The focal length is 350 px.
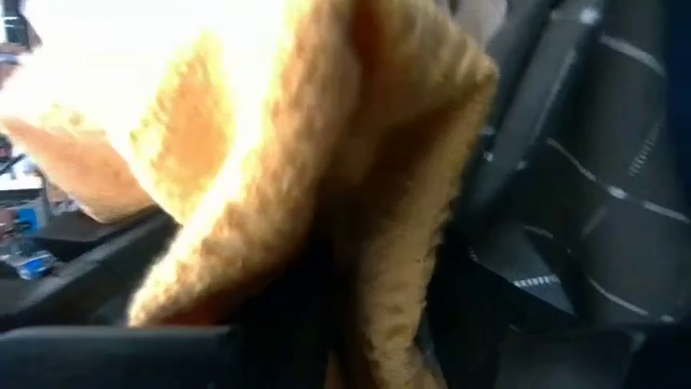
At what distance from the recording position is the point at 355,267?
0.292 ft

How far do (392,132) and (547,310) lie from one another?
0.047 metres

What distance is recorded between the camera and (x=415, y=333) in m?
0.084

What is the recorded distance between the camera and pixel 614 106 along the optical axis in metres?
0.126

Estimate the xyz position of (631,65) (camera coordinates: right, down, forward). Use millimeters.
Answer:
(101, -46, 122)

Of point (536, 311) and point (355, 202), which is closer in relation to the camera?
point (536, 311)

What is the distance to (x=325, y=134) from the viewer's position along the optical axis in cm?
6.8

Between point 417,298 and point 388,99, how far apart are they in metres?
0.046

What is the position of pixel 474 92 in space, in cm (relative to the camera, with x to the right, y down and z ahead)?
(2.8, -2.2, 7.5)

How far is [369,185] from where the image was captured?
0.086m

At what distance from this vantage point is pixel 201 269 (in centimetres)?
6.6

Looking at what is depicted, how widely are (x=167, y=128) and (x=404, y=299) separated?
69mm

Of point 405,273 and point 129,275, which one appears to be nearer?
point 405,273

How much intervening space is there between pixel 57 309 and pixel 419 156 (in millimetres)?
121

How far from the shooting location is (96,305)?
4.50 inches

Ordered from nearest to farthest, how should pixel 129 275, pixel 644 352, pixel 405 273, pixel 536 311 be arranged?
pixel 644 352
pixel 536 311
pixel 405 273
pixel 129 275

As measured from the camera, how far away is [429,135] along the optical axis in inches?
3.09

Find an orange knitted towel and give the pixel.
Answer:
(324, 162)
